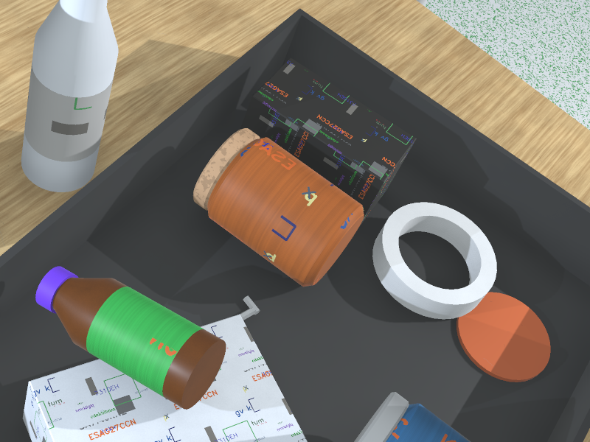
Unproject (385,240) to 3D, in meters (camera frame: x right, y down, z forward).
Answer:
(0.076, 0.016, 0.840)

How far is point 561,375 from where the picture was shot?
84.4 centimetres

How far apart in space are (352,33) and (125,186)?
35.6 cm

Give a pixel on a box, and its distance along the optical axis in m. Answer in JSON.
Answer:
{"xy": [329, 132], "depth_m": 0.828}

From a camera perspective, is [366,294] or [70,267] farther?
[366,294]

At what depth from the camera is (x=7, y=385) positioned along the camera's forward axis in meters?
0.699

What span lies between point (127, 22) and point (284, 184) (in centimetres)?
28.2

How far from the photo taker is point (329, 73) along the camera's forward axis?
936mm

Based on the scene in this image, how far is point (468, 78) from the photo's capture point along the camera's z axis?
104.5cm

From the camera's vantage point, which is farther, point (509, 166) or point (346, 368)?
point (509, 166)

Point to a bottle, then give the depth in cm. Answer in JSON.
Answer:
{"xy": [134, 334], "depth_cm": 64.0}

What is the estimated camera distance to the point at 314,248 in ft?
2.510

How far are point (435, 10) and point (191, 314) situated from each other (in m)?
1.916

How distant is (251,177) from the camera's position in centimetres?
77.5

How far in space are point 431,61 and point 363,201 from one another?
268mm

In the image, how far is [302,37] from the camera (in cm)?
92.8

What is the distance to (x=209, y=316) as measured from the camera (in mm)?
779

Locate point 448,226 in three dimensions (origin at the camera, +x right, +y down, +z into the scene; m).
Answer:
(0.136, 0.005, 0.880)

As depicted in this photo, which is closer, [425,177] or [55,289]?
[55,289]
